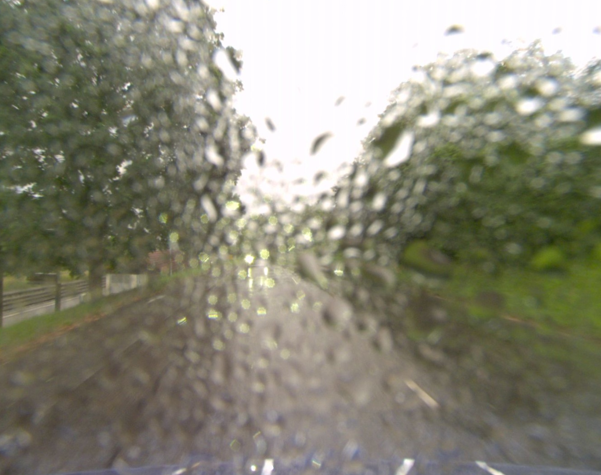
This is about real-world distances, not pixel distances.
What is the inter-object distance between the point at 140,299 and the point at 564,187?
37.4 ft

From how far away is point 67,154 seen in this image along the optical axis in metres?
8.83

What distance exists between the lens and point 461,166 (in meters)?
13.2

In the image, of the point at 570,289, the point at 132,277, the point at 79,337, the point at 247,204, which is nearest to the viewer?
the point at 79,337

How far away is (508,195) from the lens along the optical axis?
11.2 m

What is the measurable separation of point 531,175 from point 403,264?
30.6 feet

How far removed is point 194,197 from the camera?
12.5 m

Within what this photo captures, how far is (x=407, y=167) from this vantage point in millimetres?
18329

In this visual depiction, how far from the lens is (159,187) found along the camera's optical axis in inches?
514

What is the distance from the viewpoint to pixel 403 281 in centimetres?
1604

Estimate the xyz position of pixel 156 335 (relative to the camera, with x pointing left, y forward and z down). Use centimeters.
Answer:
(266, 731, 180)

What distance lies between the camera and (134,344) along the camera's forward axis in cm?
650

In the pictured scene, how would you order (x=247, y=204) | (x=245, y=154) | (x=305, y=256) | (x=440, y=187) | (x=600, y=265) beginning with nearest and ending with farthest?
1. (x=600, y=265)
2. (x=245, y=154)
3. (x=440, y=187)
4. (x=305, y=256)
5. (x=247, y=204)

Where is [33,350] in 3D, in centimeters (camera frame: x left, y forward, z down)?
(401, 584, 169)

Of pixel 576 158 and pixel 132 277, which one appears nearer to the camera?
pixel 576 158

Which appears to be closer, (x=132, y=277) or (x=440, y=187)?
(x=440, y=187)

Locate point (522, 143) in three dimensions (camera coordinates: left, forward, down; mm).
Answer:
(-7128, 14181, -3037)

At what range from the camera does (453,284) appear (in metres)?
13.0

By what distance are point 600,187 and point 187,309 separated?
10081 mm

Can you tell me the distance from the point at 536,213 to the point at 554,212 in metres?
0.50

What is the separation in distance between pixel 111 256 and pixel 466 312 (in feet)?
41.4

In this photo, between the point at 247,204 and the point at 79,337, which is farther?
the point at 247,204

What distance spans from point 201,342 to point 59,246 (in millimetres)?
4893
